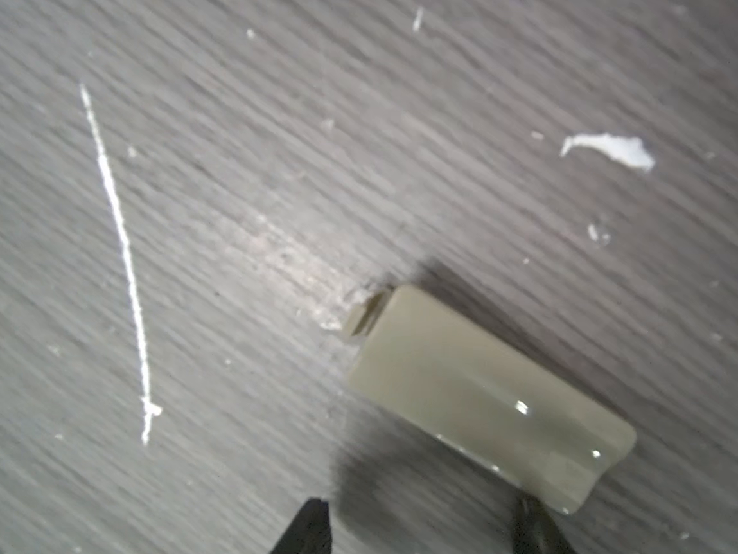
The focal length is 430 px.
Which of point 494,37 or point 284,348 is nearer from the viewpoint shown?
point 494,37

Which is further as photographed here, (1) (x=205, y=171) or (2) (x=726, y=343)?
(1) (x=205, y=171)

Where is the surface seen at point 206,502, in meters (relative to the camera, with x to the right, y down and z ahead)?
(-0.040, 0.054, 0.116)

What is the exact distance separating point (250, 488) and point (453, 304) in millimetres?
67

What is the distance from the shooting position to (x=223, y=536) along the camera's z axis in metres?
0.117

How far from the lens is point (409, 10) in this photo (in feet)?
0.257

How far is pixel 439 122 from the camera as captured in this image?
3.18 inches

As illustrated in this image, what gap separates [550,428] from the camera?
0.081 metres

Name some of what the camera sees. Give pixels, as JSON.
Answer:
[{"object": "battery cover", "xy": [487, 398]}]

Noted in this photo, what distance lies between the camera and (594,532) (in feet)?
0.290

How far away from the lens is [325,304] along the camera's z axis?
0.313 ft

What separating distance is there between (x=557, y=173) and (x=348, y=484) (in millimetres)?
79

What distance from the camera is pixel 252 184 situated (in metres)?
0.094

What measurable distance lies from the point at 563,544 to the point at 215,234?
3.52 inches

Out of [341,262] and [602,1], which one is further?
[341,262]

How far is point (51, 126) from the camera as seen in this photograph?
0.105 metres

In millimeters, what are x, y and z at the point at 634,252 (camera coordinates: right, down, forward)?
(50, -4, 75)

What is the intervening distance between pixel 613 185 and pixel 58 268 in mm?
125
